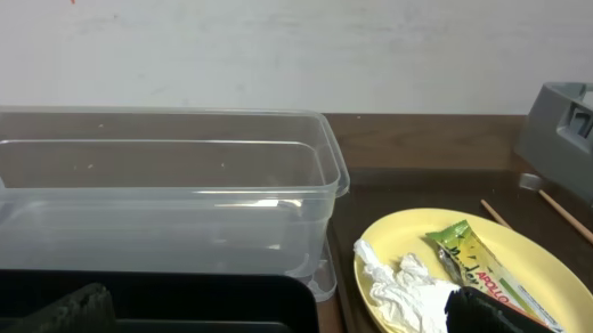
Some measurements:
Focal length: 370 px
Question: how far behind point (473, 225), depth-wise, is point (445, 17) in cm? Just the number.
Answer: 20

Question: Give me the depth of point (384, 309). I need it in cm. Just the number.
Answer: 26

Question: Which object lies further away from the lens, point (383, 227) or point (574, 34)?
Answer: point (574, 34)

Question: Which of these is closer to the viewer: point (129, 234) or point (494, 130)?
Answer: point (129, 234)

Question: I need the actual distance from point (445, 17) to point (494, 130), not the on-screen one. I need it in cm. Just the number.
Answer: 20

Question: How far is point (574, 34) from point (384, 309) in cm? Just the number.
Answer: 61

